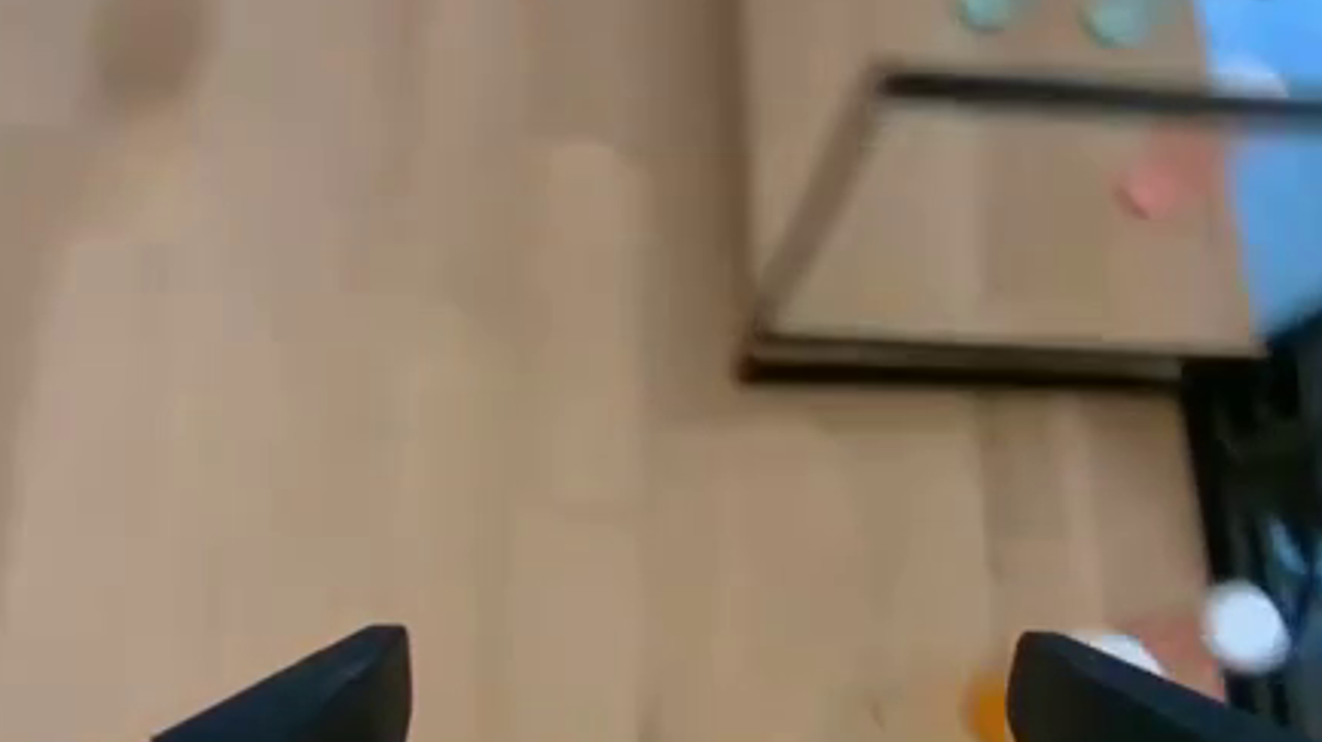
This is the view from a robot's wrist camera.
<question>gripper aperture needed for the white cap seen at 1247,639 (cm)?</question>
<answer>Just about 2.8 centimetres.</answer>
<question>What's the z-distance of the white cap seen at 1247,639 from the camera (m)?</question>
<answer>Looks like 0.329 metres.</answer>
